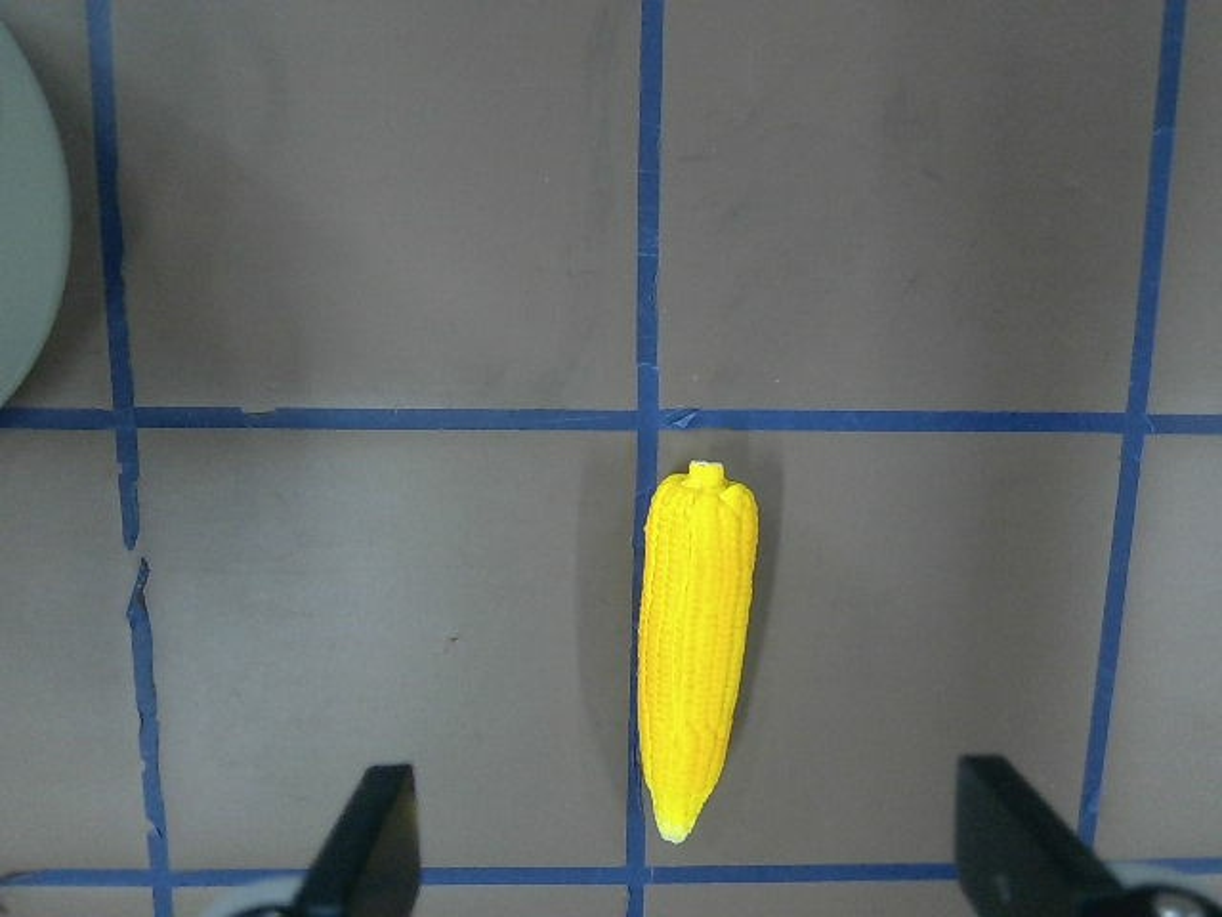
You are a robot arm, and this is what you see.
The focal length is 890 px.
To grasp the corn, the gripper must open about 5 cm.
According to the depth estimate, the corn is 38 cm from the camera.
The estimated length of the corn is 18 cm.
